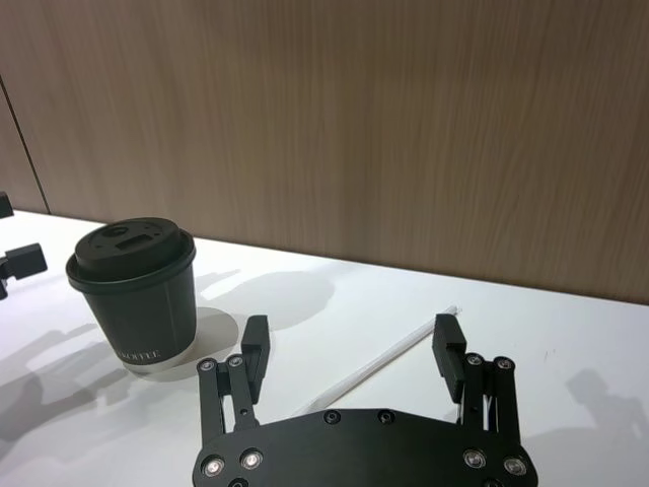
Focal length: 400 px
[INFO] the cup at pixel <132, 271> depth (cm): 26.5
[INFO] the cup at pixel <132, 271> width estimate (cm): 7.6
